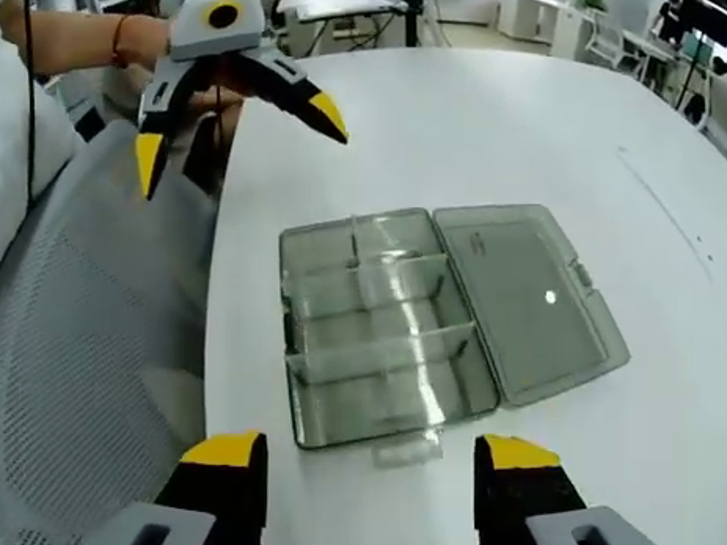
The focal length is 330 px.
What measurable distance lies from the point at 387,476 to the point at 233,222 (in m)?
0.280

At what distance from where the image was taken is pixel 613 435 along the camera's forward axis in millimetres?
175

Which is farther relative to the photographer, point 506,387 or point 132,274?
point 132,274

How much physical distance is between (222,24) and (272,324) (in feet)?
0.816

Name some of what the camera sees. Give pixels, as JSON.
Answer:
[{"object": "grey mesh chair", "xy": [73, 377]}, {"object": "open clear plastic box", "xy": [374, 327]}]

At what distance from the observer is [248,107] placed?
0.508 metres

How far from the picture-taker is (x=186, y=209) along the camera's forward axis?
310 millimetres

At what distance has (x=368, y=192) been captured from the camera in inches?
13.39

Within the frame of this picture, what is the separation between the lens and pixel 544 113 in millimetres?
454

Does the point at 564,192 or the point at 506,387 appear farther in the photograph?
the point at 564,192

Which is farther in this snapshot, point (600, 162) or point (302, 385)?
point (600, 162)

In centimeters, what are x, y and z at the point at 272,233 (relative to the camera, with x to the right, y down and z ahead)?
(-8.9, -3.9, 31.5)

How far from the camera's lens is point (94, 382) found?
166 millimetres

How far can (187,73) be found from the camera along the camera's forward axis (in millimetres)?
198

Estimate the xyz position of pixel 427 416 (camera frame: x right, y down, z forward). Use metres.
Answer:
(0.043, 0.096, 0.203)

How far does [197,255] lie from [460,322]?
260mm

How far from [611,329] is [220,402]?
30.1 centimetres

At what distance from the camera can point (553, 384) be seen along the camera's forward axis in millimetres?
181
